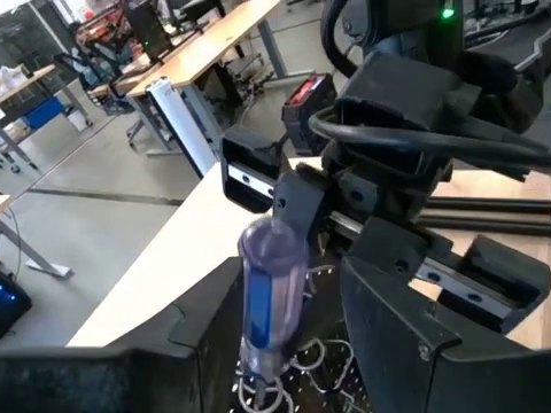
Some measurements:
does pixel <351, 205> sit closer to the lens than pixel <152, 310> does yes
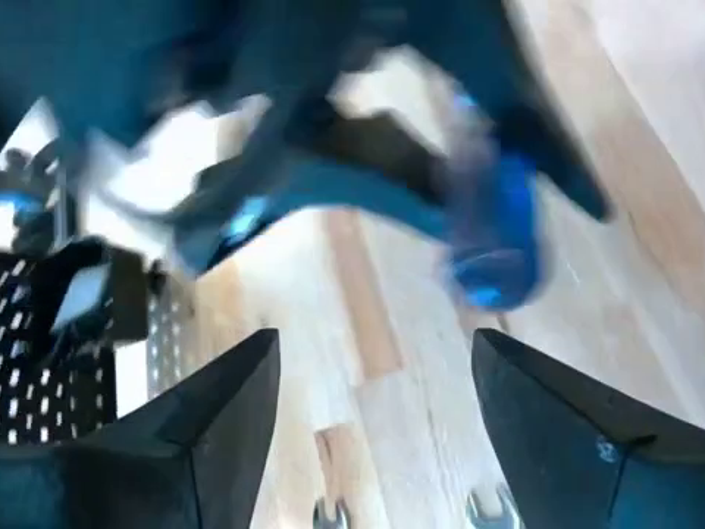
does pixel <254, 371> sit closer to the lens than pixel <423, 447> does yes
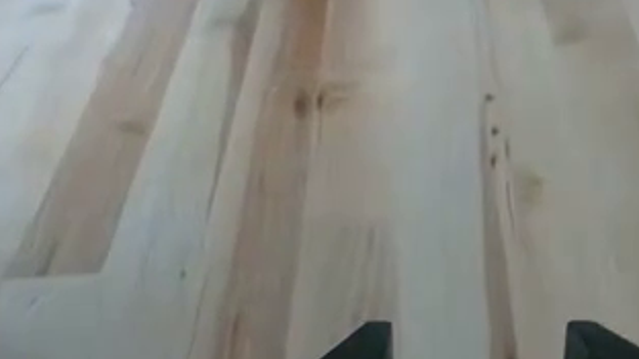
does pixel <433, 15> sit closer to the lens than pixel <594, 185> does no
